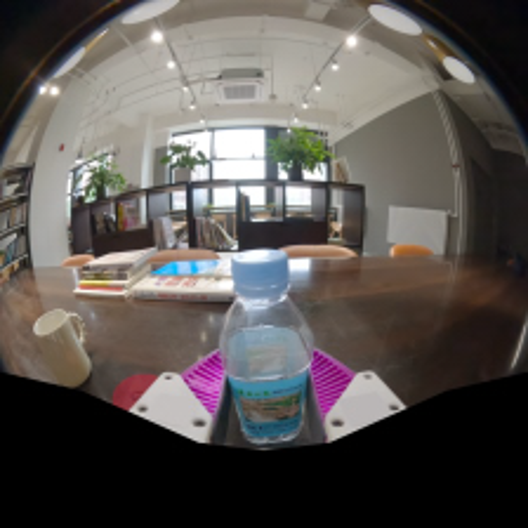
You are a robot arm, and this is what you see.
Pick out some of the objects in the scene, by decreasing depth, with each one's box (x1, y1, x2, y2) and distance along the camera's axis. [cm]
1. dark wooden bookshelf: [71, 179, 365, 257], 161.7 cm
2. green potted plant: [160, 144, 210, 182], 158.5 cm
3. green potted plant: [269, 127, 335, 182], 155.4 cm
4. book: [92, 212, 106, 236], 148.0 cm
5. orange chair: [391, 245, 434, 257], 95.8 cm
6. orange chair: [280, 245, 358, 259], 89.5 cm
7. orange chair: [148, 250, 219, 264], 85.9 cm
8. book: [151, 259, 231, 278], 59.6 cm
9. book: [82, 248, 158, 271], 50.8 cm
10. book: [130, 276, 236, 302], 45.2 cm
11. red coaster: [113, 375, 158, 410], 18.0 cm

